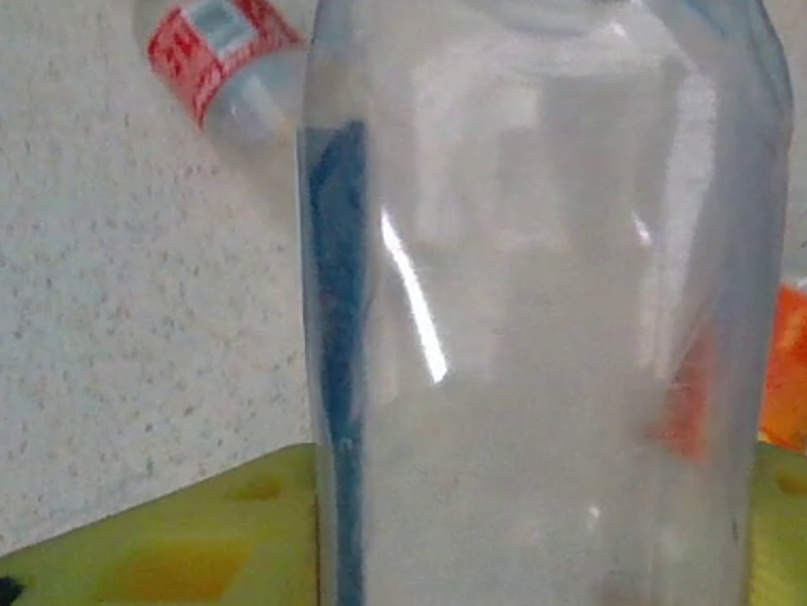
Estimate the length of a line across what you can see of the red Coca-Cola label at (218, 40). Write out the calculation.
Physical span ≈ 5.6 cm
Opposite edges: (168, 82), (266, 1)
Span in the image = √((266 - 168)² + (82 - 1)²) = 127 px
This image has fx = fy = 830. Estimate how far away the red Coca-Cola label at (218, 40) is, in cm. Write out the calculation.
Depth = focal length · physical span / span in the image = 830 · 5.6 / 127 = 36.6 cm
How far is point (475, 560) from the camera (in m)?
0.066
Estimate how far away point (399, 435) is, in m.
0.067
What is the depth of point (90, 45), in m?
0.429
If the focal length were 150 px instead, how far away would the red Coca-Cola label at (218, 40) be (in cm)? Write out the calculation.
Depth = focal length · physical span / span in the image = 150 · 5.6 / 127 = 6.6 cm
